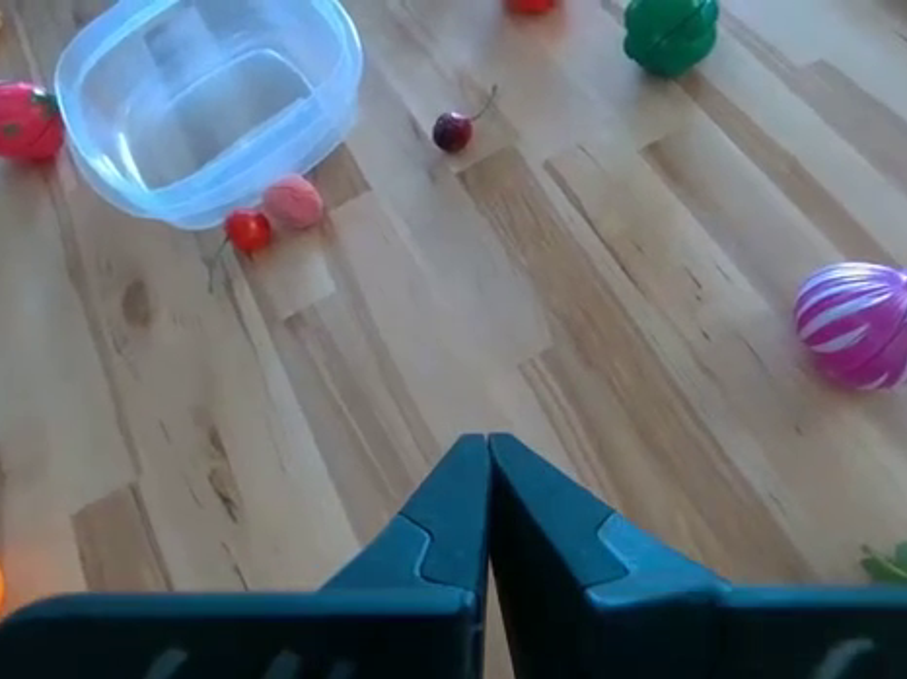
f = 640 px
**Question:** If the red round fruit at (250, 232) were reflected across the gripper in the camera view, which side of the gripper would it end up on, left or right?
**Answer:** right

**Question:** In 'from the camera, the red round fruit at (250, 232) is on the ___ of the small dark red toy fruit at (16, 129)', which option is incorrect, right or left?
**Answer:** left

